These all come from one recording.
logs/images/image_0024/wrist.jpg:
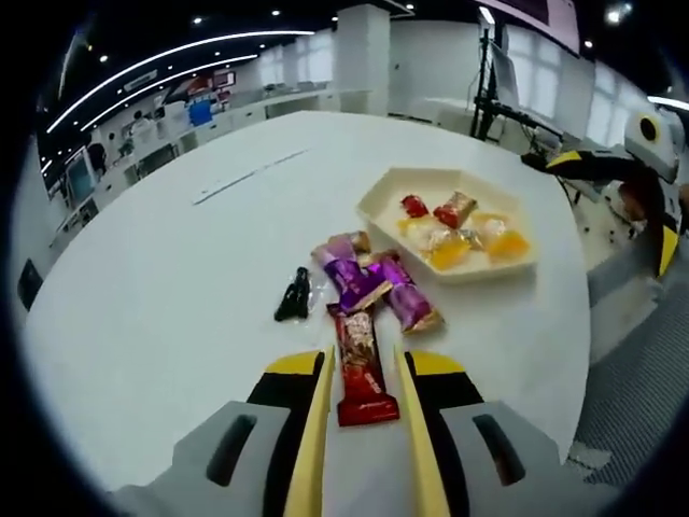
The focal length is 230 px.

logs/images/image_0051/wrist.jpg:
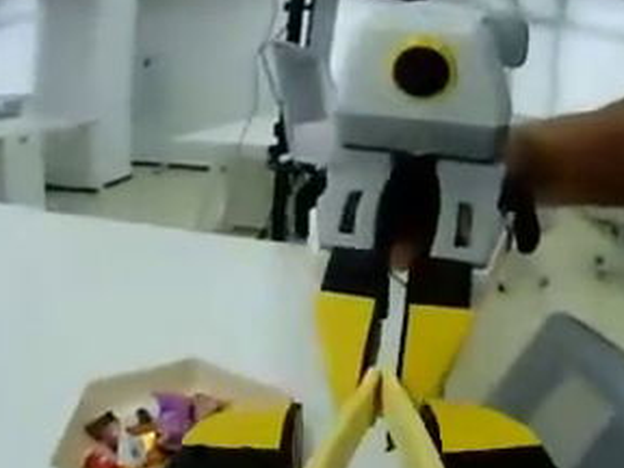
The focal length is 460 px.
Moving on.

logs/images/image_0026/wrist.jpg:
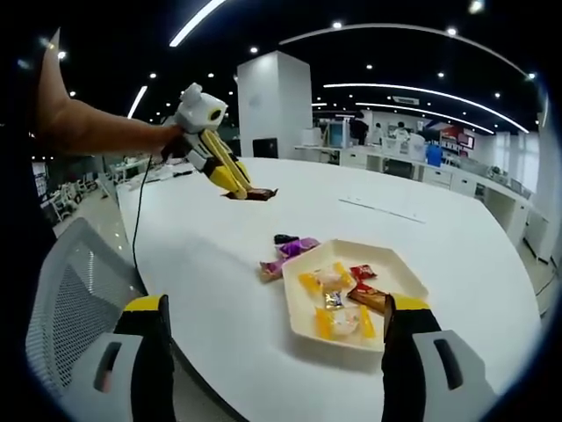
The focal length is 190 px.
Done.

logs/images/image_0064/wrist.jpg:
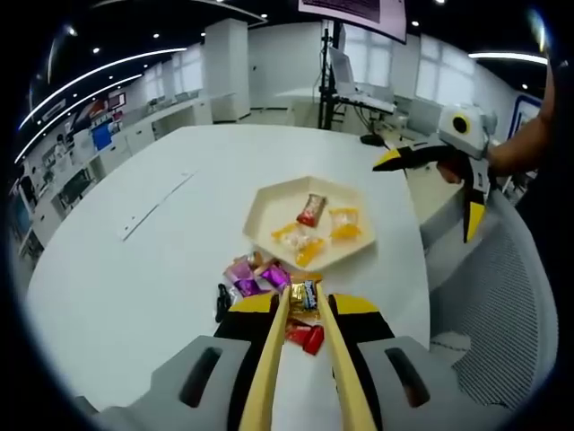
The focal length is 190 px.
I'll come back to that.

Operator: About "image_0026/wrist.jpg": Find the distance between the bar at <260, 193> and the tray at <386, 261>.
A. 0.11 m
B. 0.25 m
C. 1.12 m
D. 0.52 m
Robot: B. 0.25 m
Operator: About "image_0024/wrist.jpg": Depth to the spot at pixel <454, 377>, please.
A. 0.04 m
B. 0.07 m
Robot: B. 0.07 m
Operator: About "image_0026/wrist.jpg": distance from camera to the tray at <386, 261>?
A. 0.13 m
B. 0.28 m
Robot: B. 0.28 m
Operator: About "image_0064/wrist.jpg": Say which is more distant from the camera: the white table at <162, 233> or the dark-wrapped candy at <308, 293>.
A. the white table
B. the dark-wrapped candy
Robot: A. the white table
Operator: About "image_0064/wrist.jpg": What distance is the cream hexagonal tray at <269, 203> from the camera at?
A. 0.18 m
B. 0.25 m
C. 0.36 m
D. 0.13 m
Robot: C. 0.36 m
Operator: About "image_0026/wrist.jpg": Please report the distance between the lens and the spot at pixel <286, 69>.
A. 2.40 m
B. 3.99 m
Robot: A. 2.40 m
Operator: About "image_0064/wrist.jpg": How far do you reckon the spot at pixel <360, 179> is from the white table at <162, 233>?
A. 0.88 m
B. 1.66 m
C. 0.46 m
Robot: C. 0.46 m
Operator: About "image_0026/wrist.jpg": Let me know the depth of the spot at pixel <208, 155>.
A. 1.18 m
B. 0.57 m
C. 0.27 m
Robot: C. 0.27 m
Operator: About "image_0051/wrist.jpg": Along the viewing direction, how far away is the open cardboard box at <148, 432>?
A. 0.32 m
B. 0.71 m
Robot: A. 0.32 m
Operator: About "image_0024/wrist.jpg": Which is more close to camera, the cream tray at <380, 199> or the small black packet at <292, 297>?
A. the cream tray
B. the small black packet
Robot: B. the small black packet
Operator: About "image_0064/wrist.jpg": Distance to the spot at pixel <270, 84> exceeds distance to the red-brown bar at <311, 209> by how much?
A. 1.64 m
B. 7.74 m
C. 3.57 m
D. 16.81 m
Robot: C. 3.57 m
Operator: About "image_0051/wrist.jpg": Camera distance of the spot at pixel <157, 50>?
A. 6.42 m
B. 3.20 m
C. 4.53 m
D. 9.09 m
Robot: C. 4.53 m
